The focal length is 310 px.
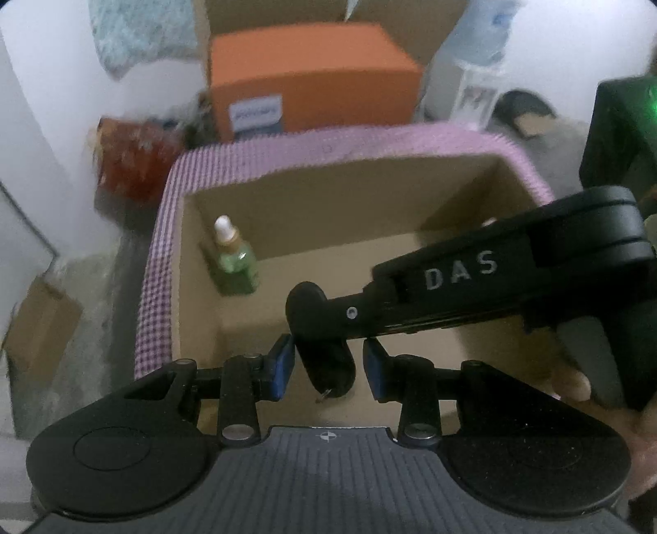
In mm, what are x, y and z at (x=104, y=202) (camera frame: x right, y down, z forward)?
(-739, -221, 795)

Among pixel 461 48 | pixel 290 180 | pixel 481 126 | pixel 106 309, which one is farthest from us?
pixel 481 126

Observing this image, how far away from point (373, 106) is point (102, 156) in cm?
77.1

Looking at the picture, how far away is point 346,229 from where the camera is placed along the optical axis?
30.1 cm

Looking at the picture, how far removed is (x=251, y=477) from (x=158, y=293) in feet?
0.953

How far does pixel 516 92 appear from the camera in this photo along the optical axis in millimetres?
1290

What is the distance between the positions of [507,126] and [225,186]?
167.9 cm

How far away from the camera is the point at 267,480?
49 millimetres

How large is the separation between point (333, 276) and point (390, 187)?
10.2 centimetres

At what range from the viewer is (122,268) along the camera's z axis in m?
0.819

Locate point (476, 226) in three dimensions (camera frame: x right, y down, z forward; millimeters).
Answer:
(168, -50, 322)

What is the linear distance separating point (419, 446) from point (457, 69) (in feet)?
4.524

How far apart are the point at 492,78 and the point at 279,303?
1342 millimetres

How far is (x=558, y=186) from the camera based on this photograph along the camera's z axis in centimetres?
112.7

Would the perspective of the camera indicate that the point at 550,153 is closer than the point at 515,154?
No

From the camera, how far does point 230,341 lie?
0.861 ft

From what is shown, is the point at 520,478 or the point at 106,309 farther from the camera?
the point at 106,309

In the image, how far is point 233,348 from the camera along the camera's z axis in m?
0.260

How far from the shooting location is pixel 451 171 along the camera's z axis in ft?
0.861

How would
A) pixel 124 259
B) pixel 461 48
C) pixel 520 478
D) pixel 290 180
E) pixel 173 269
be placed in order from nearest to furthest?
pixel 520 478
pixel 173 269
pixel 290 180
pixel 124 259
pixel 461 48

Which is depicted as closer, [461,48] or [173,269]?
[173,269]

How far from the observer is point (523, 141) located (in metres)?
1.279

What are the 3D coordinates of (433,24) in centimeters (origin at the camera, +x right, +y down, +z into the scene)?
(21.0, -49.5, 44.8)
